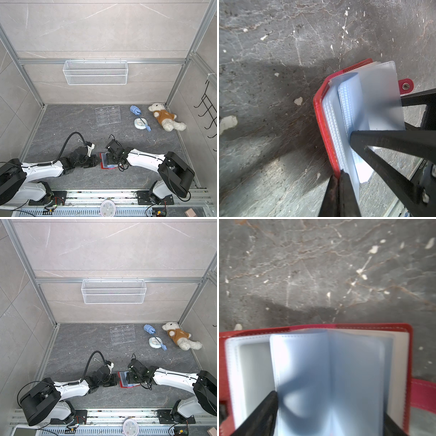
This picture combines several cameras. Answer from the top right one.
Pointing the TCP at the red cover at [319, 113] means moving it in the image up.
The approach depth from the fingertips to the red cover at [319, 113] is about 13 millimetres.
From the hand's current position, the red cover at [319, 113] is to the left.
